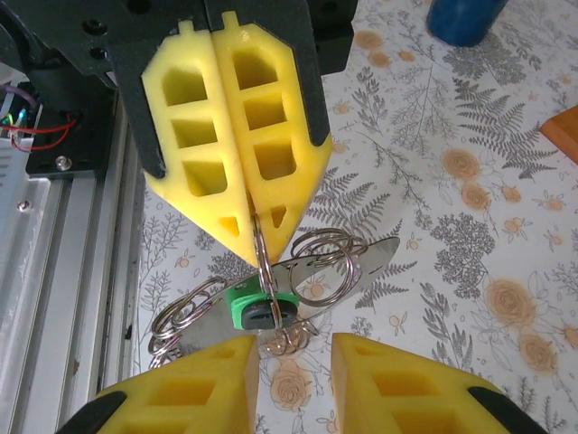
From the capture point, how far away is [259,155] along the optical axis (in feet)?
0.314

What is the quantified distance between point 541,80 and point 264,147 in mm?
504

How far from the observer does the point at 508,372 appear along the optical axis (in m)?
0.270

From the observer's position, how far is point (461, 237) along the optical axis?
12.86 inches

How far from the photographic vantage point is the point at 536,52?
1.556 feet

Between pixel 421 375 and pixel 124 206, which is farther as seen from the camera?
pixel 124 206

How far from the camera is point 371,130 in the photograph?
38.5 centimetres

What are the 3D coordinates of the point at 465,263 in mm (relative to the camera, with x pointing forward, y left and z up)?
(314, -156, -42)

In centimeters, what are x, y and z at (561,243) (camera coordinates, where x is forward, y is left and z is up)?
(32.9, -25.5, -2.5)

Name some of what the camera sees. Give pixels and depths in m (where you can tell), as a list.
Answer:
- silvery key (367, 256)
- thin keyring (260, 271)
- green-headed key (260, 313): 0.111 m

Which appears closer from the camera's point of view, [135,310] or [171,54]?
[171,54]

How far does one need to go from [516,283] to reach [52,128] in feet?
1.490

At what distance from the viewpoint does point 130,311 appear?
0.924 feet

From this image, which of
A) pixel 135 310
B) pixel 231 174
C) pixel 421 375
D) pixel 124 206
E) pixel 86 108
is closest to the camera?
pixel 421 375

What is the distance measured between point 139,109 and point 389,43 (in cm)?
45.8

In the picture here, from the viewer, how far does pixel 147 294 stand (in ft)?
0.931

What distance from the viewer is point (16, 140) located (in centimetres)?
33.2
